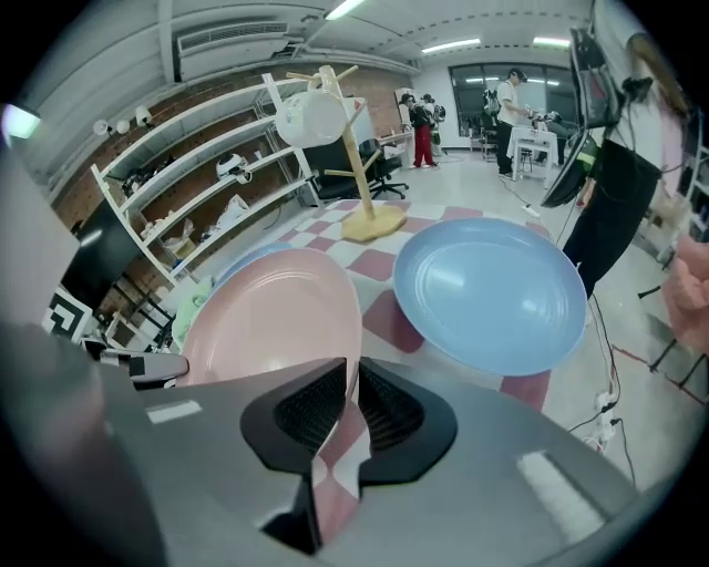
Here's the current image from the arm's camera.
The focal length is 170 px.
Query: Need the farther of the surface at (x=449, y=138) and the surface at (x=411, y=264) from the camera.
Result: That would be the surface at (x=449, y=138).
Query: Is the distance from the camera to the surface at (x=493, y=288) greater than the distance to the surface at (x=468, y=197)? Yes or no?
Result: no
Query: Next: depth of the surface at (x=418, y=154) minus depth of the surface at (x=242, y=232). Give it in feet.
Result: The surface at (x=418, y=154) sits 2.6 feet further back.
